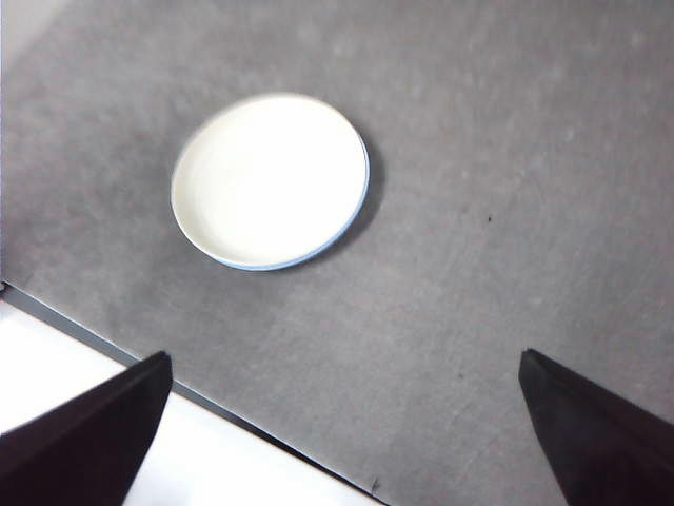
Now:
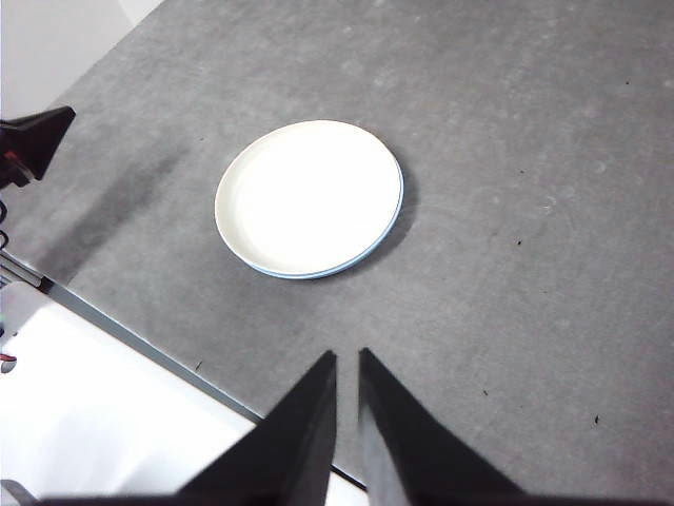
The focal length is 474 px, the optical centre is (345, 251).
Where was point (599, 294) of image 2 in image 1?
[570, 268]
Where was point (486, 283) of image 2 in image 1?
[457, 262]
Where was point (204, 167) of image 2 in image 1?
[159, 152]
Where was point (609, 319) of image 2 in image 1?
[580, 294]
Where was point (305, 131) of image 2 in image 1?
[263, 109]
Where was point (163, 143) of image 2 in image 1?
[113, 128]
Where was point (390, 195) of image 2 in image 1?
[355, 175]
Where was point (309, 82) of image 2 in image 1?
[264, 54]
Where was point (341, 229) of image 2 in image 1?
[307, 214]
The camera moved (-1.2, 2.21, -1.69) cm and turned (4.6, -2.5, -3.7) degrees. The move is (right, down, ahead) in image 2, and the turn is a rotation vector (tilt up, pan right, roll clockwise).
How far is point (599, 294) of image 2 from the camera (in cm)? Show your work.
Same point in image 1: (570, 268)
Lens distortion: small
Corrected for the turn = (570, 268) rotated by (-4.6, 2.5, 3.7) degrees = (595, 323)
Shift in y = 323 - 294 = 29 px
Pixels from centre = 323 - 251 = 72 px
Depth = (focal length * move down - pixels from centre * move ahead) / shift = (474 * 2.21 - 72 * (-1.69)) / 29 = (1047.54 - (-121.68)) / 29 = 1169.22 / 29 = 40.3 cm
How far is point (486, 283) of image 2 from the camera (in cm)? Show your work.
Same point in image 1: (457, 262)
Lens distortion: small
Corrected for the turn = (457, 262) rotated by (-4.6, 2.5, 3.7) degrees = (478, 309)
Shift in y = 309 - 283 = 26 px
Pixels from centre = 309 - 251 = 58 px
Depth = (focal length * move down - pixels from centre * move ahead) / shift = (474 * 2.21 - 58 * (-1.69)) / 26 = (1047.54 - (-98.02)) / 26 = 1145.56 / 26 = 44.1 cm
